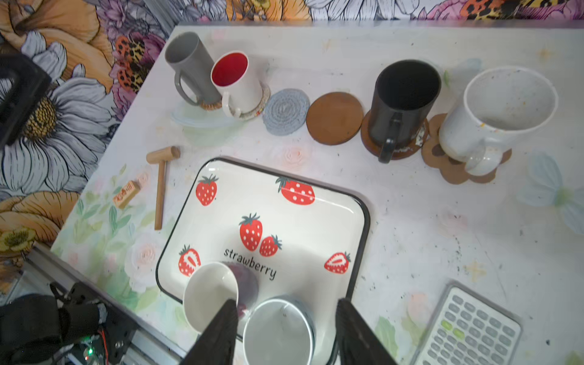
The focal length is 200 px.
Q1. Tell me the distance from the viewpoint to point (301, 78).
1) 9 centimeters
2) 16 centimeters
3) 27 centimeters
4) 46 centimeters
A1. 4) 46 centimeters

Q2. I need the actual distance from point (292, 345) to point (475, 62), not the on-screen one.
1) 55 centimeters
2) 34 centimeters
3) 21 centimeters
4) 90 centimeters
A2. 1) 55 centimeters

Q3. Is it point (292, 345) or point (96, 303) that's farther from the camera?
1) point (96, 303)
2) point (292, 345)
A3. 1) point (96, 303)

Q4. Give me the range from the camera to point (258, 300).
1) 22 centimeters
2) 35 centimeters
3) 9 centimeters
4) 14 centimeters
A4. 2) 35 centimeters

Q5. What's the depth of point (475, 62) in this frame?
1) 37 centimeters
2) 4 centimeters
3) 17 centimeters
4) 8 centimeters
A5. 1) 37 centimeters

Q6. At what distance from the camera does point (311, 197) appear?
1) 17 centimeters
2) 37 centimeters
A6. 2) 37 centimeters

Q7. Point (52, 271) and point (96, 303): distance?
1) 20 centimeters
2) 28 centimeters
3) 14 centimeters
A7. 1) 20 centimeters

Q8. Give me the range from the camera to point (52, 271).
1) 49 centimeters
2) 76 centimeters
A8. 1) 49 centimeters

